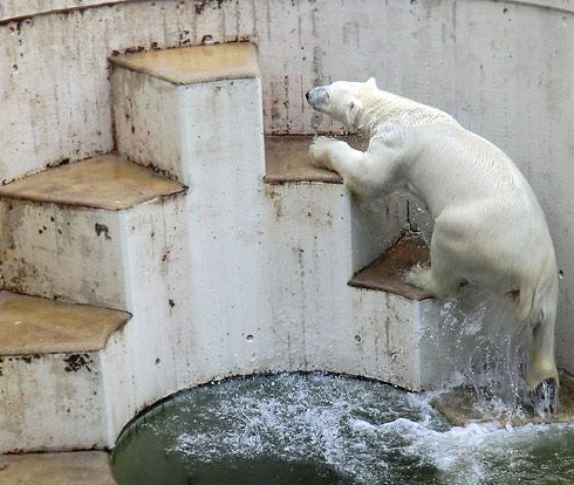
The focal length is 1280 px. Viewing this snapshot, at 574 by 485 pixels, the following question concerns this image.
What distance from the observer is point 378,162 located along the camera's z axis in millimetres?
6317

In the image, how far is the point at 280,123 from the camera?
7342 millimetres

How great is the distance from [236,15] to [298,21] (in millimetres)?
348

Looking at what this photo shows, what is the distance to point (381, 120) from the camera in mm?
6453

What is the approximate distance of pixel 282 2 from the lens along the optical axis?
7154mm

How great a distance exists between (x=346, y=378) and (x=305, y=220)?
0.88 m

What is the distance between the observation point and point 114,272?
6.20m

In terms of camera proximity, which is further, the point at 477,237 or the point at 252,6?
the point at 252,6

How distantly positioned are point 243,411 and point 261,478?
2.33 ft

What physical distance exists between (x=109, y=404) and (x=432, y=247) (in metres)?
1.71

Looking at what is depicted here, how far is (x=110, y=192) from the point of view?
6.36 m

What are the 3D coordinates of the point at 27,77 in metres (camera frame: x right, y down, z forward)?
(-1.34, -0.85, 6.65)

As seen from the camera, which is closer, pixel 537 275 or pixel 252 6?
pixel 537 275

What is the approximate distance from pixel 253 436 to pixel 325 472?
1.72 feet

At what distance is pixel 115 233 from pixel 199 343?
0.88m

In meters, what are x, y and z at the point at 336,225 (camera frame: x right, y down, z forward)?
(0.26, -0.09, 6.59)

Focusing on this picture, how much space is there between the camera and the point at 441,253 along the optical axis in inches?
242

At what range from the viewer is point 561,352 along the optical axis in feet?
21.7

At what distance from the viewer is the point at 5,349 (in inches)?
231

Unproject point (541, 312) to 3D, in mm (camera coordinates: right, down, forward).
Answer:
(1216, 333, 6072)
